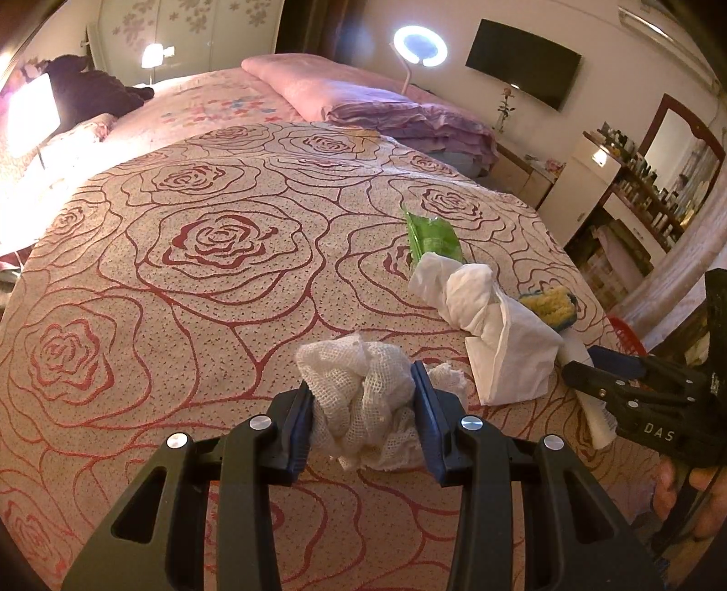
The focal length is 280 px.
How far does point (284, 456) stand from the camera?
6.4 centimetres

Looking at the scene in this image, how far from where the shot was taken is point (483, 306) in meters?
0.153

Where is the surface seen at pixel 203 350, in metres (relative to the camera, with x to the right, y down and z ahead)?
(-0.082, 0.027, 0.125)

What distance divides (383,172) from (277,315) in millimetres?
214

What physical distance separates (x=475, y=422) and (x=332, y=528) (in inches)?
3.15

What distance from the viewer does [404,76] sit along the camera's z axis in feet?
7.631

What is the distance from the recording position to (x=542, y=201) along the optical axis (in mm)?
1417

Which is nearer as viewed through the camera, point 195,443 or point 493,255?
point 195,443

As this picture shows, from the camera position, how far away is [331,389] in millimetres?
92

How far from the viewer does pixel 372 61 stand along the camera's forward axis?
8.423 feet

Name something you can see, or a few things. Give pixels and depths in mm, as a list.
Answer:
- rose-patterned bedspread (204, 318): 136 mm

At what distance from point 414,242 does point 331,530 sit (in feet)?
0.592

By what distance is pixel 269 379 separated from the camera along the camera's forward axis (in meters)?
0.127

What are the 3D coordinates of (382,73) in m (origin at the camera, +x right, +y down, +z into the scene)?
(0.218, -2.599, 2.535)

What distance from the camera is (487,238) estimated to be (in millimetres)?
261

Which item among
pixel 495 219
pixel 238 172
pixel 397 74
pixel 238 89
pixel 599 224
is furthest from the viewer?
pixel 397 74

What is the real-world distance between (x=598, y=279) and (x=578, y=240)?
300mm

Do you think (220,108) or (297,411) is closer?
(297,411)
